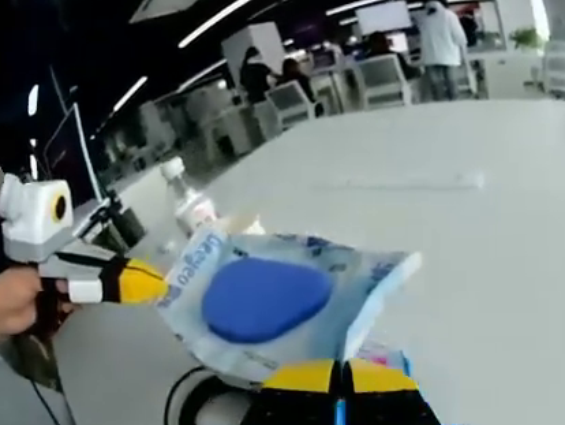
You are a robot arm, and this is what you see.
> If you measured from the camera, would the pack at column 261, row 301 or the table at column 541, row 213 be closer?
pack
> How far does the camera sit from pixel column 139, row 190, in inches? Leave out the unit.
75.9
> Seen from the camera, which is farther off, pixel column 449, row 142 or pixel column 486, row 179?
pixel column 449, row 142
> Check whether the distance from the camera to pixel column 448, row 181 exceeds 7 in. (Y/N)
Y
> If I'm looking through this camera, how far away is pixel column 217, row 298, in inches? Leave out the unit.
8.3
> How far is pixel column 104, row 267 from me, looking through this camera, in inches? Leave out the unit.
9.3
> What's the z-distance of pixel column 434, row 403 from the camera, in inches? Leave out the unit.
6.0
